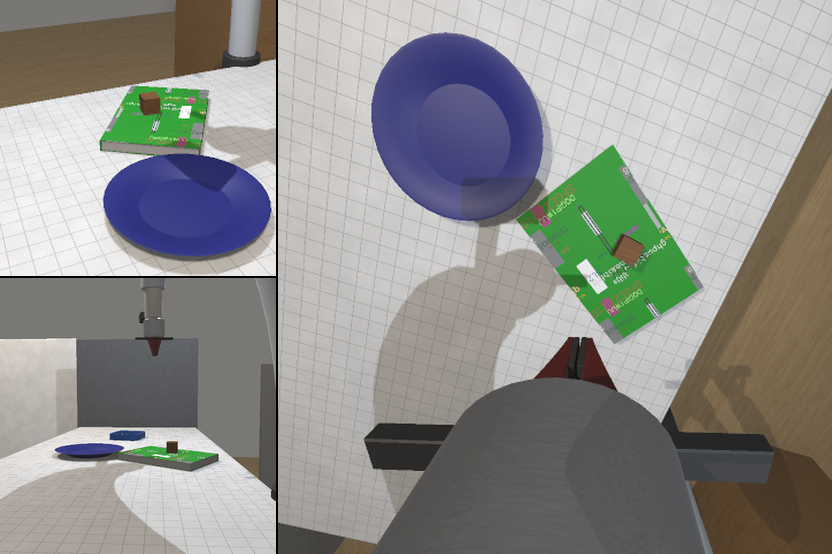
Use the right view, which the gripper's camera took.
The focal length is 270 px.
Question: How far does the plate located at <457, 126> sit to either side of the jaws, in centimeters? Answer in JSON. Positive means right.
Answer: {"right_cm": -17.9}

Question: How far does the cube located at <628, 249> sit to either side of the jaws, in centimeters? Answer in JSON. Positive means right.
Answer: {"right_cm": 3.9}

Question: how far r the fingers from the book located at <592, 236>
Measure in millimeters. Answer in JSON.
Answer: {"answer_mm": 265}

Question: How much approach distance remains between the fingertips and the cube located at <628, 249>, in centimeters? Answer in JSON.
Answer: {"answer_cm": 23.7}

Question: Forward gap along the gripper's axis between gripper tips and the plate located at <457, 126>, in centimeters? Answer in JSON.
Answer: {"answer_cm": 27.7}

